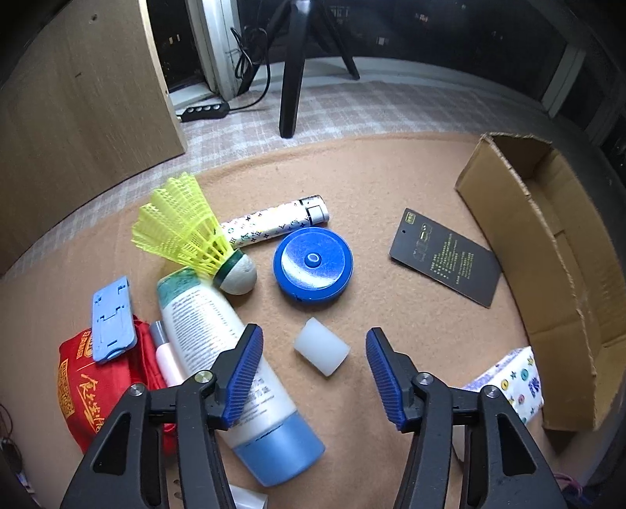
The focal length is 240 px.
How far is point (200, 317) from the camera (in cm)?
12.5
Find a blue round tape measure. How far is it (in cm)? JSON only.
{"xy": [313, 262], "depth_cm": 15.0}
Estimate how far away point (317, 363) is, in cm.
13.2
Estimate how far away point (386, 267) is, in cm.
16.3
